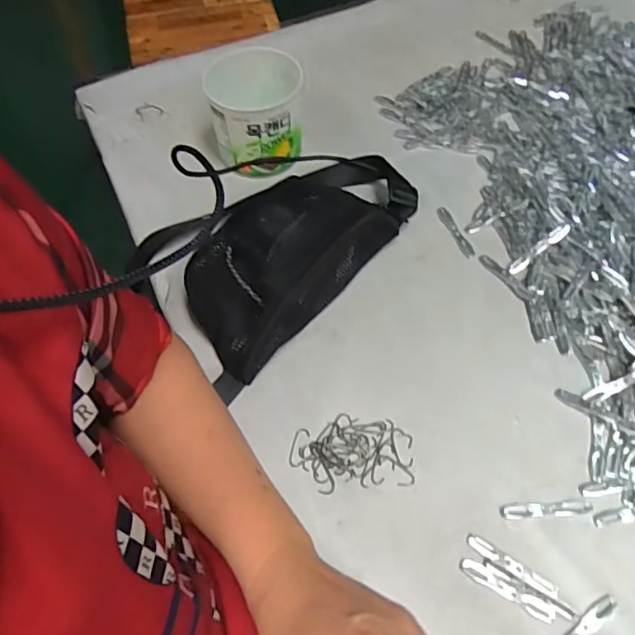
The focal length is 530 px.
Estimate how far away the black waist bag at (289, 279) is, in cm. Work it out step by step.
Endpoints: (216, 388), (415, 189)
Physical span ≈ 26.5 cm
Span in pixels = √((415 − 216)² + (388 − 189)²) = 281 px
Distance = focal length × physical span ÷ span in pixels = 530 × 26.5 ÷ 281 = 50.0 cm
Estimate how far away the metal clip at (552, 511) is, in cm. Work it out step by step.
Endpoints: (500, 513), (593, 507)
Physical span ≈ 7.2 cm
Span in pixels = √((593 − 500)² + (513 − 507)²) = 93 px
Distance = focal length × physical span ÷ span in pixels = 530 × 7.2 ÷ 93 = 41.0 cm
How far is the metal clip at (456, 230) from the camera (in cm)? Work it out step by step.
Endpoints: (439, 207), (472, 257)
Physical span ≈ 6.1 cm
Span in pixels = √((472 − 439)² + (257 − 207)²) = 60 px
Distance = focal length × physical span ÷ span in pixels = 530 × 6.1 ÷ 60 = 53.9 cm
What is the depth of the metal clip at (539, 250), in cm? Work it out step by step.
Endpoints: (509, 273), (569, 224)
Physical span ≈ 7.6 cm
Span in pixels = √((569 − 509)² + (273 − 224)²) = 77 px
Distance = focal length × physical span ÷ span in pixels = 530 × 7.6 ÷ 77 = 52.3 cm
